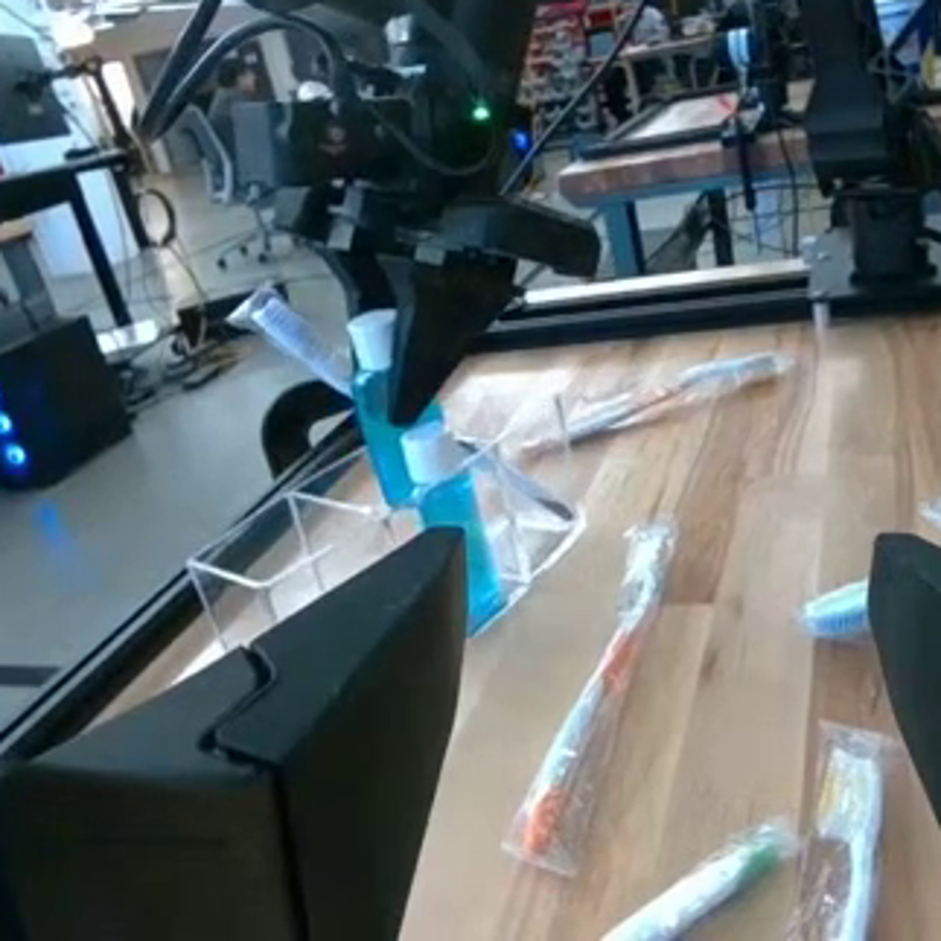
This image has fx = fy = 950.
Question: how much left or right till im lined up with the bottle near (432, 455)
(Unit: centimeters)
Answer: Left: 8.3 centimeters

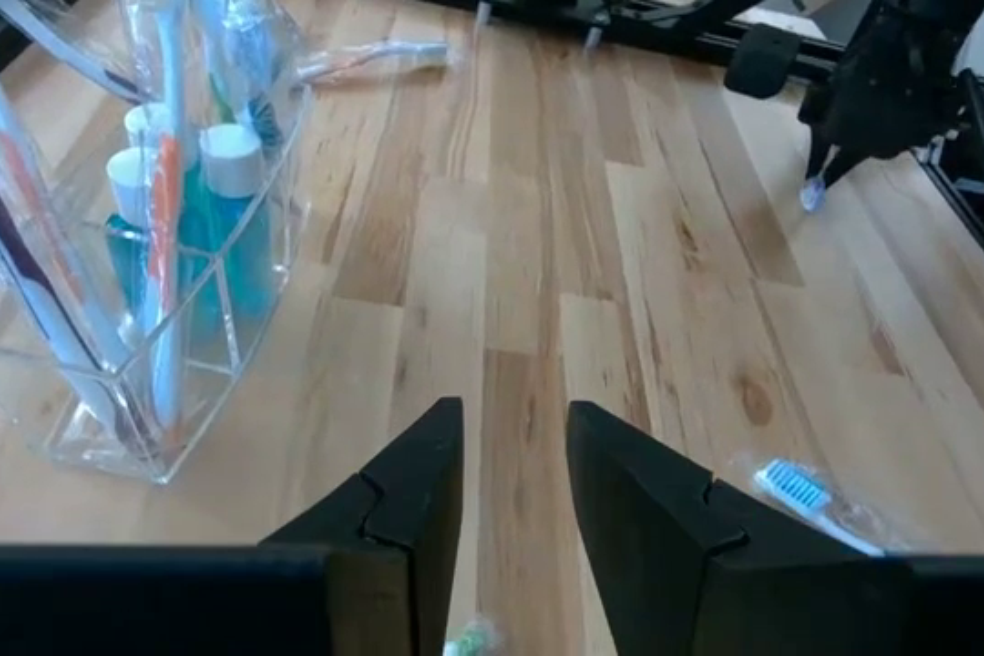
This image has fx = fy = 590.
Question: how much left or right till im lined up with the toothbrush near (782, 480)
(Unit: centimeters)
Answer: Right: 14.1 centimeters

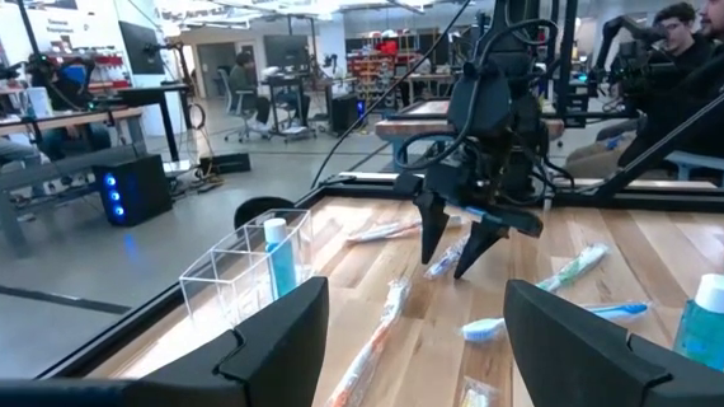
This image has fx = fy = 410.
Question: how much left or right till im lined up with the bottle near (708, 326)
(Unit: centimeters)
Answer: Right: 20.8 centimeters

